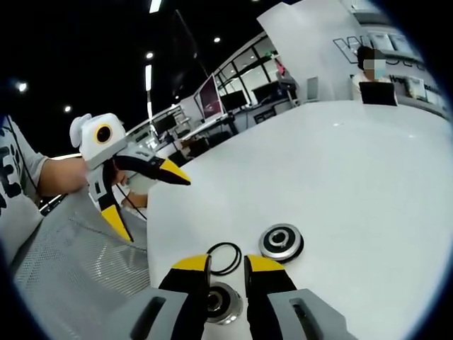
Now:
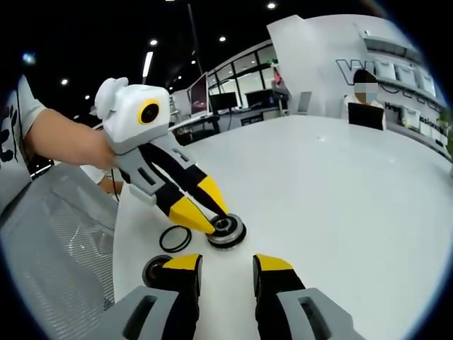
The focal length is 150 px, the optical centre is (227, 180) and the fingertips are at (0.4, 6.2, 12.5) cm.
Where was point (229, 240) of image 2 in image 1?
[289, 255]
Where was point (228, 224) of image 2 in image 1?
[285, 238]
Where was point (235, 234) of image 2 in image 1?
[294, 247]
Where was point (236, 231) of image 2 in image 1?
[294, 245]
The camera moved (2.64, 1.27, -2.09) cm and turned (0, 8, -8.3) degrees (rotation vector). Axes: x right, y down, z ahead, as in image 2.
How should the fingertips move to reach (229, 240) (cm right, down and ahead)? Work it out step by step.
Same point in image 1: (289, 255)
Lens distortion: too large to triangulate
Depth by eye ≈ 14.0 cm
Right of the camera ≈ 0.2 cm
Down from the camera ≈ 5.9 cm
From the fingertips = (right, down, depth) − fingertips = (0.2, 5.9, 14.0) − (0.4, 6.2, 12.5) = (-0.2, -0.3, 1.5) cm
Between the fingers? maybe
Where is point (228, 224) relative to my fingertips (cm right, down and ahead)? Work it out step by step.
Same point in image 1: (285, 238)
Lens distortion: too large to triangulate
Depth by eye ≈ 15.5 cm
Right of the camera ≈ 0.1 cm
Down from the camera ≈ 4.7 cm
From the fingertips = (right, down, depth) − fingertips = (0.1, 4.7, 15.5) − (0.4, 6.2, 12.5) = (-0.3, -1.5, 3.0) cm
Between the fingers? no
